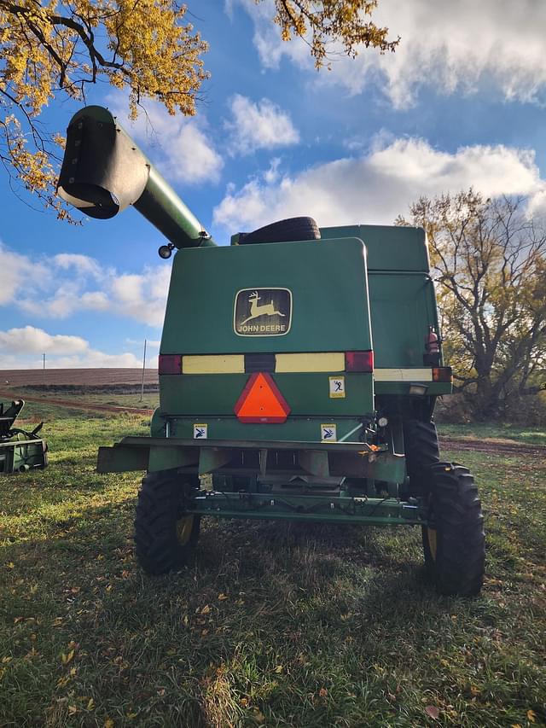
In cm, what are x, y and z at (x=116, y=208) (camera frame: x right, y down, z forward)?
(-128, -127, 341)

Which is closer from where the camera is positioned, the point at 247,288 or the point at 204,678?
the point at 204,678

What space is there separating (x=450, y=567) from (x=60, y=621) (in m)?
3.00

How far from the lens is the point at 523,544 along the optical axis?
4688mm

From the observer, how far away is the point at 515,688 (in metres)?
2.36

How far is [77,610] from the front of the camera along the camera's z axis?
323cm

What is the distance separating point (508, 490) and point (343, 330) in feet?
19.3

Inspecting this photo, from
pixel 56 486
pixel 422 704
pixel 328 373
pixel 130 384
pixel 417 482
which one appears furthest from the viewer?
pixel 130 384

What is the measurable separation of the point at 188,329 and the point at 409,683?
2967 mm

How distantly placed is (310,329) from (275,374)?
1.58ft

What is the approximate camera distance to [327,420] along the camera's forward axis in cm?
347

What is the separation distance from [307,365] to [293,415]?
431 mm

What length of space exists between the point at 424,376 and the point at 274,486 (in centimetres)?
208

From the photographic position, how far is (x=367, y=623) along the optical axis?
9.71 ft

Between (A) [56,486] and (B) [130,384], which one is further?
(B) [130,384]

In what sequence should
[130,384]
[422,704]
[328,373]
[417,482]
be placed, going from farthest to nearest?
1. [130,384]
2. [417,482]
3. [328,373]
4. [422,704]

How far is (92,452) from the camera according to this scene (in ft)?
37.1

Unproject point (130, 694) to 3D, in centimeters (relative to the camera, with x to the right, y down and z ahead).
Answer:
(-80, 185, 234)

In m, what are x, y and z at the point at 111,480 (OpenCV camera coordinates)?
(-3.10, 2.24, 8.00)

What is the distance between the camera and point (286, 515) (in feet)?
11.2

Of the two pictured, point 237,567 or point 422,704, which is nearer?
point 422,704

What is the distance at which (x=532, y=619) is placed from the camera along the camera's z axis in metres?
3.07

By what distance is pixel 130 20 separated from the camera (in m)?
7.57
